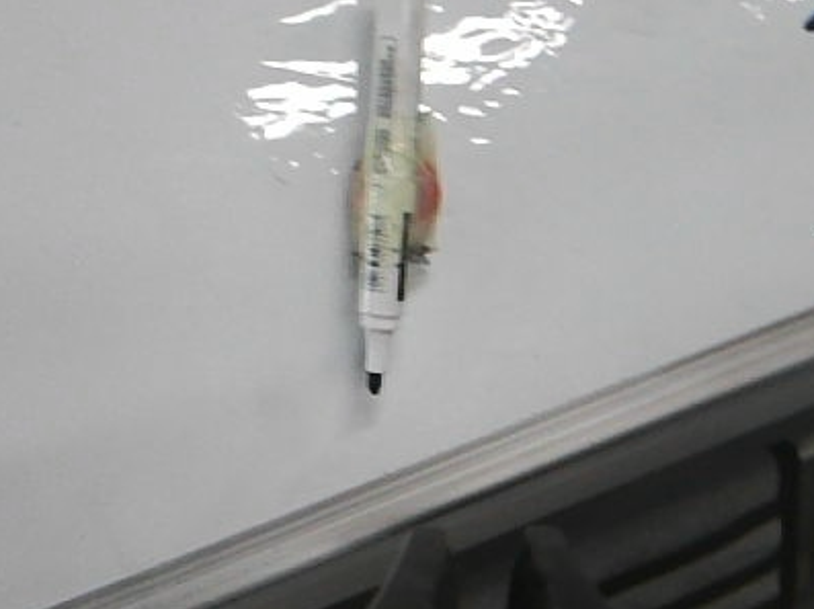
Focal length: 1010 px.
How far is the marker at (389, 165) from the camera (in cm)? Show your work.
True size ≈ 1.6 cm
Opposite edges: (362, 164), (416, 167)
Apparent size = √((416 − 362)² + (167 − 164)²) = 54 px
Depth = focal length × true size / apparent size = 1010 × 1.6 / 54 = 29.9 cm
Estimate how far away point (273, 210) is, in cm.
31.8
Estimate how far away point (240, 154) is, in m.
0.31
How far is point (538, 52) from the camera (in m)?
0.34
